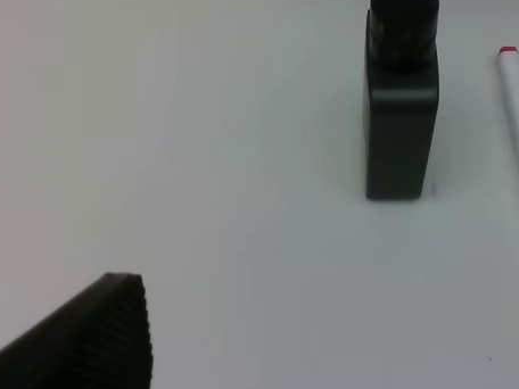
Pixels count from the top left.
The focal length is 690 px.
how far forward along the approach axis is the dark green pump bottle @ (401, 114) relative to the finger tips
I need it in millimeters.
209 millimeters
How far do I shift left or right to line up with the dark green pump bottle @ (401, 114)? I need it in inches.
0.7 inches right
